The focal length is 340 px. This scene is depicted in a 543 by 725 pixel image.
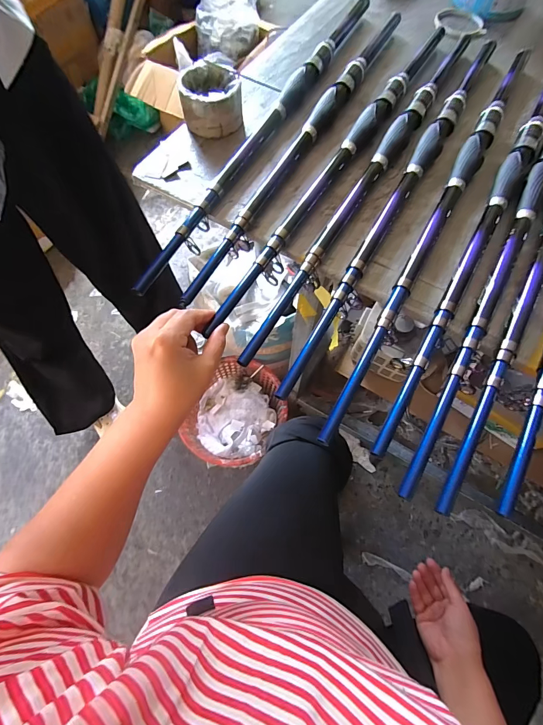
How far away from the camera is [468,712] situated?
376mm

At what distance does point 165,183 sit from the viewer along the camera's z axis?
17.05 inches

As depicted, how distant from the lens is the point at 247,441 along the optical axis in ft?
2.98

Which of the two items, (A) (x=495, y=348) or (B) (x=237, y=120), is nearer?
(A) (x=495, y=348)

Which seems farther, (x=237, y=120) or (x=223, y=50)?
(x=223, y=50)

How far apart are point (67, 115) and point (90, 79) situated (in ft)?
4.82

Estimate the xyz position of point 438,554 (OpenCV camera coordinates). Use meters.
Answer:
(0.484, 0.557, 0.973)

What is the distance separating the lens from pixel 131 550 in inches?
38.02

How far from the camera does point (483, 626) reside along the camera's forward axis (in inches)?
23.29

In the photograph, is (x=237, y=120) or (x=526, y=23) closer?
(x=237, y=120)

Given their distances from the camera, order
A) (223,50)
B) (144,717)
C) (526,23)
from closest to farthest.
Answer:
(144,717), (526,23), (223,50)

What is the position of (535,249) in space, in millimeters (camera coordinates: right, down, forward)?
(299, -128, 381)

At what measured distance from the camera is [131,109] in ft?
5.17

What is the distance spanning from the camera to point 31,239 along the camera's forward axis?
0.66 m

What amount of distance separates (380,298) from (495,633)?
634 mm

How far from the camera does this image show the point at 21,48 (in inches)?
16.44

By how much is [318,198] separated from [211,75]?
23.4 centimetres

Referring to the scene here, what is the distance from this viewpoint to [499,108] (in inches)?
17.98

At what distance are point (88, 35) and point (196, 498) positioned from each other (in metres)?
1.93

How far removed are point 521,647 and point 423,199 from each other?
722 mm

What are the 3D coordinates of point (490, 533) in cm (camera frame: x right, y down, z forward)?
(64.5, 50.2, 98.9)

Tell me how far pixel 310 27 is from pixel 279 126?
281 mm

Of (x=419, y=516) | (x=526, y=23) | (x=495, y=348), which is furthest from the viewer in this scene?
(x=419, y=516)
